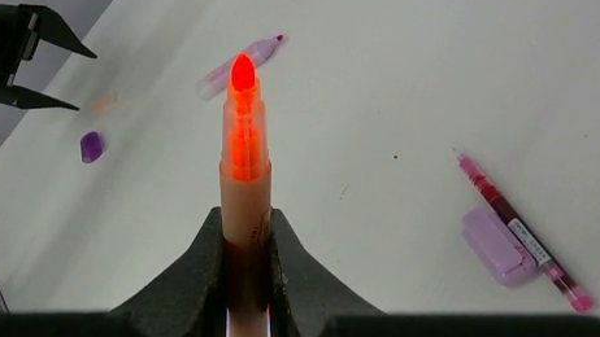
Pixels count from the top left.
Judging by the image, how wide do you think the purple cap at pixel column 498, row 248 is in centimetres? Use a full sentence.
Width-wise, the purple cap at pixel column 498, row 248 comes in at 2.3 centimeters.
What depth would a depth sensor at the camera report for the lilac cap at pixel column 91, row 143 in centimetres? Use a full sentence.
Looking through the camera, the lilac cap at pixel column 91, row 143 is about 58.0 centimeters away.
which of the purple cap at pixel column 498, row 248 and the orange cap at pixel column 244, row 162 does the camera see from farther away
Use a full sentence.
Checking the purple cap at pixel column 498, row 248 against the orange cap at pixel column 244, row 162, the farther from the camera turns out to be the purple cap.
